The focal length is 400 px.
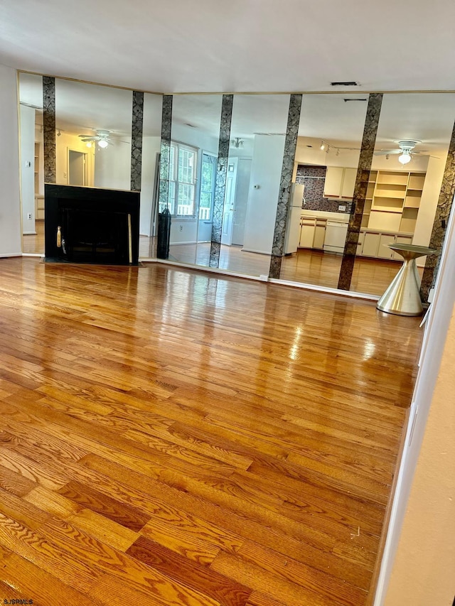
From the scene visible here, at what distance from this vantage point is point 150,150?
6391mm

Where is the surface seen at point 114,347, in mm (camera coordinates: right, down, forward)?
(-829, 330, 2932)

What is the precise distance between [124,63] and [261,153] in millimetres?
2774

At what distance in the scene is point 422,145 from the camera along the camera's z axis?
5344 millimetres

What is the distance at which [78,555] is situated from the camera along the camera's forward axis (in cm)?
125

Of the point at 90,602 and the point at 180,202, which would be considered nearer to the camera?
the point at 90,602

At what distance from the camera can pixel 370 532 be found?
145 cm

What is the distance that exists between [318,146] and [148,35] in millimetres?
3534

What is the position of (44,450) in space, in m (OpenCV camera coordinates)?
(-0.80, 0.64, 1.73)

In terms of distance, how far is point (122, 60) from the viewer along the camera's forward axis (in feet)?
15.3

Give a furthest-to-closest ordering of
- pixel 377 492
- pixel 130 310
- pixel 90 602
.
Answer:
pixel 130 310 → pixel 377 492 → pixel 90 602

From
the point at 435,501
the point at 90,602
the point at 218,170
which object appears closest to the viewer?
the point at 435,501

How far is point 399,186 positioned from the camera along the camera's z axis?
5.98m

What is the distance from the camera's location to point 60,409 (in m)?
2.06

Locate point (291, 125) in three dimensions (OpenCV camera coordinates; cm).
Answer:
(89, -248, 556)

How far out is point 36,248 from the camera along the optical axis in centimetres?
645

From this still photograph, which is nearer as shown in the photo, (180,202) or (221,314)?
(221,314)

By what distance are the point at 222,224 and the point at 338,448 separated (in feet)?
15.9

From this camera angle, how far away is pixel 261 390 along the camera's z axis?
8.14ft

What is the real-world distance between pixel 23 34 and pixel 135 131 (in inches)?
88.7

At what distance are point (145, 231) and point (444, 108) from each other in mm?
4701

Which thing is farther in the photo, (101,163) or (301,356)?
(101,163)

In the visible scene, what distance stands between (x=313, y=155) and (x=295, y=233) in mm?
1286
